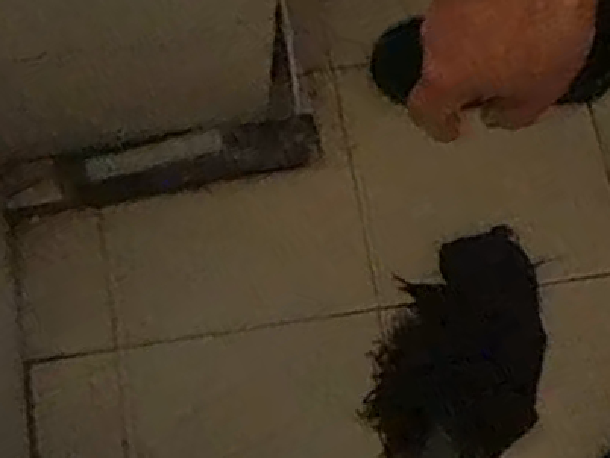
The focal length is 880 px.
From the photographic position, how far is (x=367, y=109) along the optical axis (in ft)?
3.574

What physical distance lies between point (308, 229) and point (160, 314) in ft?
0.672

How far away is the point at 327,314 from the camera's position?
1.034 meters

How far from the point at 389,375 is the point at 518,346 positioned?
15.6 cm

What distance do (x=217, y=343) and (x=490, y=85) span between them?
23.93 inches

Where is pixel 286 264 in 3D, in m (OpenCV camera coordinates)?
(-0.023, 0.043, 1.051)

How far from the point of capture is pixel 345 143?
1.083 meters

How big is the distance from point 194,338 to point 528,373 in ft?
1.270

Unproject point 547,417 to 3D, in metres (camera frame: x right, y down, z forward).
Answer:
(0.272, 0.213, 1.010)

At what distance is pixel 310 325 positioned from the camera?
102.8 cm

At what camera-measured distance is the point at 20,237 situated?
0.983 m

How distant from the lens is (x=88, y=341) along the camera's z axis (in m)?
0.991

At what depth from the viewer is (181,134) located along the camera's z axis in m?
1.015

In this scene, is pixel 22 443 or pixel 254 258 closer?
pixel 22 443

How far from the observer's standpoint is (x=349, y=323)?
1030mm

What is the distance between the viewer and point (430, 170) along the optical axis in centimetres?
107.6

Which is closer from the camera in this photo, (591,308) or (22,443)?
(22,443)

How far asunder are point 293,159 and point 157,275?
0.215 m

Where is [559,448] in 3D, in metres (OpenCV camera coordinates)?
(0.284, 0.246, 1.003)

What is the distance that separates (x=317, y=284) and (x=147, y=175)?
0.238 metres

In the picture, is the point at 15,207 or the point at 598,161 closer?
the point at 15,207
